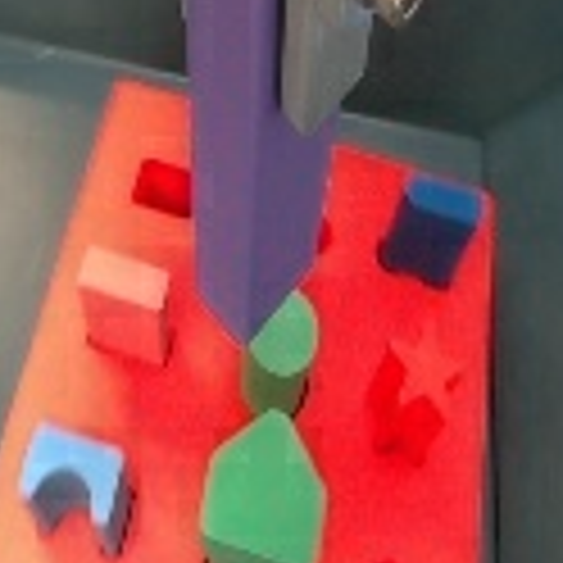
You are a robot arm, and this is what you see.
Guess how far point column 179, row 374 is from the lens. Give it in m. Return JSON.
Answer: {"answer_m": 0.363}
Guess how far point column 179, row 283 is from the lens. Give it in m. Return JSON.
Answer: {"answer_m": 0.379}
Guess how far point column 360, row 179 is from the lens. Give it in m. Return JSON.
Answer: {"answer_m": 0.416}
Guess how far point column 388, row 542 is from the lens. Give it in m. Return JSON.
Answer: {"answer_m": 0.350}
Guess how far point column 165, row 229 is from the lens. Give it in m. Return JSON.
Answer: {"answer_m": 0.390}
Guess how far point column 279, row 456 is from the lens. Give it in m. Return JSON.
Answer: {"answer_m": 0.252}
